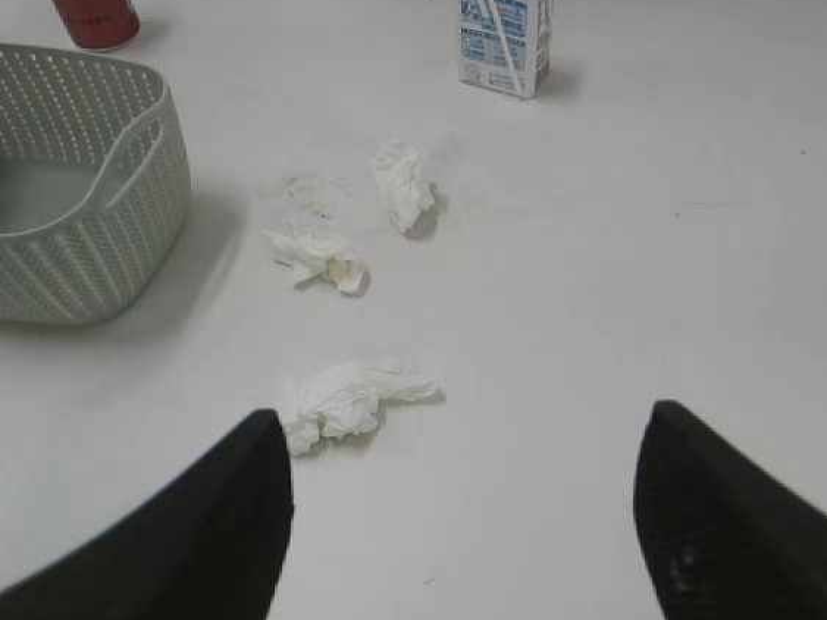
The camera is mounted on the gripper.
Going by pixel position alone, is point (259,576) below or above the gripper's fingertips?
Below
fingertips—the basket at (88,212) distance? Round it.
Approx. 30 cm
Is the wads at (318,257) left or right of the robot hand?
Left
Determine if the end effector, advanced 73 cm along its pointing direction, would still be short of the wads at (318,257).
No
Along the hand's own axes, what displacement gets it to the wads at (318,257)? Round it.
8 cm to the left / 7 cm down / 31 cm forward
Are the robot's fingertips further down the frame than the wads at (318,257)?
Yes
